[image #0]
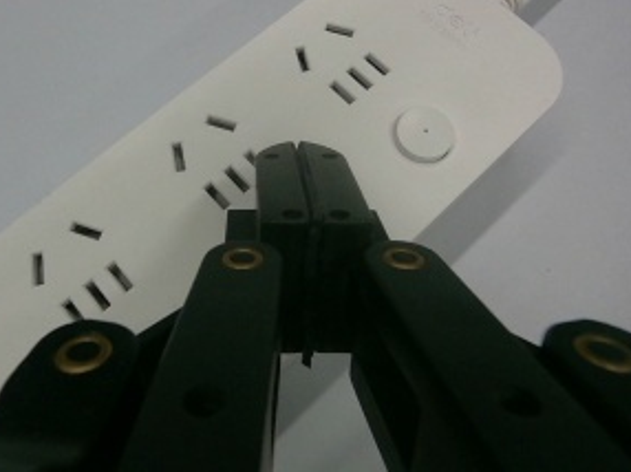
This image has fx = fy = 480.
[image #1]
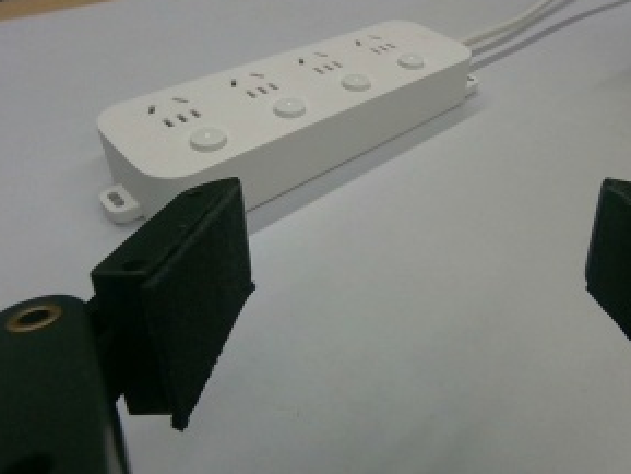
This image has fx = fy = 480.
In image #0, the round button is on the right.
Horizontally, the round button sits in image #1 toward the left.
